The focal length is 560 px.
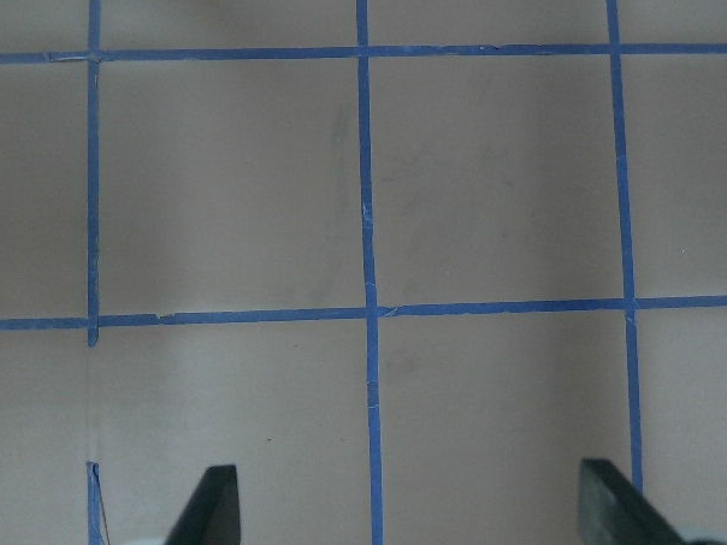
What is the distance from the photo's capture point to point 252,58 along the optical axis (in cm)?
50.6

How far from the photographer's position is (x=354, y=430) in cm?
49.6

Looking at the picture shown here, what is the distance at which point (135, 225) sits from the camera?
49.6 centimetres

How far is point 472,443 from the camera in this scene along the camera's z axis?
1.638 feet

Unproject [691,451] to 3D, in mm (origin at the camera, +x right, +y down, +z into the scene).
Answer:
(301, 164, 506)

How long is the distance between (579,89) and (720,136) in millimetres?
142

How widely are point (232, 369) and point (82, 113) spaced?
26.6 centimetres

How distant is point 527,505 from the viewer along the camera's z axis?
0.499 meters

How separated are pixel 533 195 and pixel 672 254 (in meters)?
0.141

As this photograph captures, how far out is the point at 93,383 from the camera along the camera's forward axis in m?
0.489

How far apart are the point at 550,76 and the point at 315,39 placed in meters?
0.220

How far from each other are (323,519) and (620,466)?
0.272 meters

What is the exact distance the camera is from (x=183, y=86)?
50.3 centimetres

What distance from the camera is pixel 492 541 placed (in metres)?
0.496

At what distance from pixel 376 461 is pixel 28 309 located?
0.334 metres

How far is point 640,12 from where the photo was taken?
521mm

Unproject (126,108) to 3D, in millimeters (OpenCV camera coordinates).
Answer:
(-212, -147, 500)

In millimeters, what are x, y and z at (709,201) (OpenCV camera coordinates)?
(324, -67, 516)
